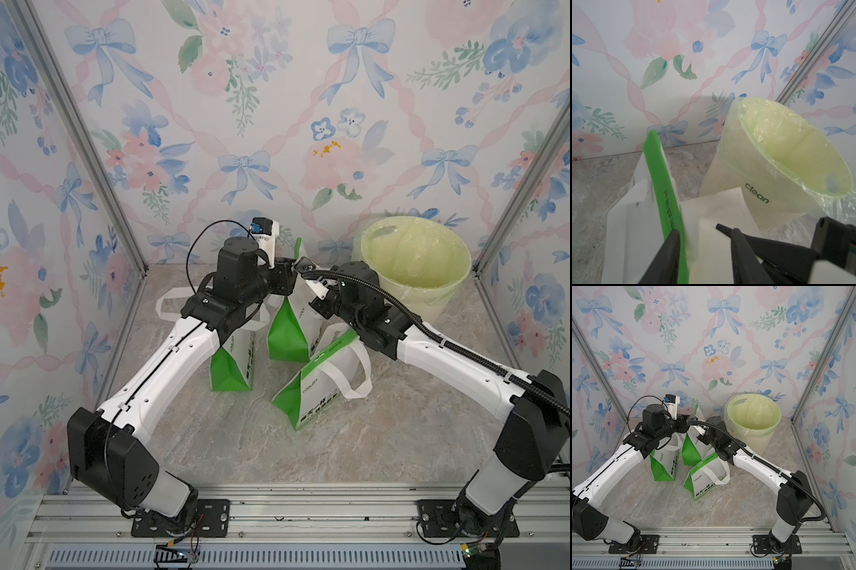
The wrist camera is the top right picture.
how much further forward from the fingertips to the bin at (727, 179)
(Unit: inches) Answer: 8.2 inches
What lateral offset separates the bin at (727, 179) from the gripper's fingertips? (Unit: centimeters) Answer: Right: 4.6 centimeters
